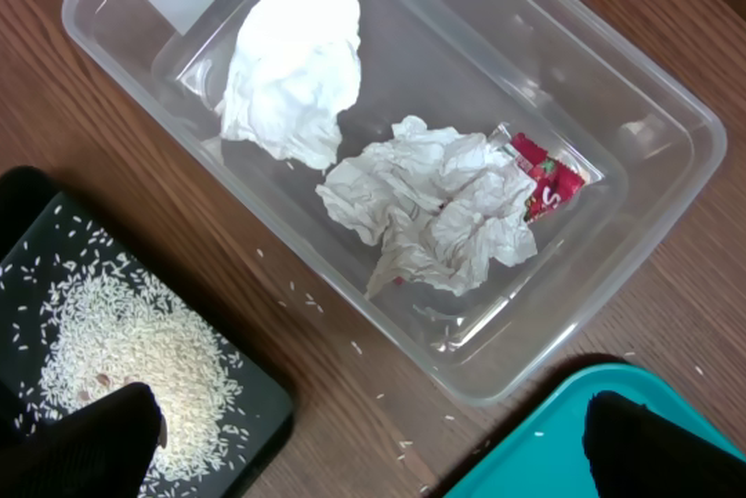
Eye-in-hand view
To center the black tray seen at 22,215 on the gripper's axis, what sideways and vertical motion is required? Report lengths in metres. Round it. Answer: left: 0.27 metres / down: 0.05 metres
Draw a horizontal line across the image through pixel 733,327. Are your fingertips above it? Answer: no
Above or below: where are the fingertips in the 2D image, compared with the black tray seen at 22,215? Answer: below
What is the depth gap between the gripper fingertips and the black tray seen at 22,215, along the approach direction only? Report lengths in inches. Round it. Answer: 10 inches
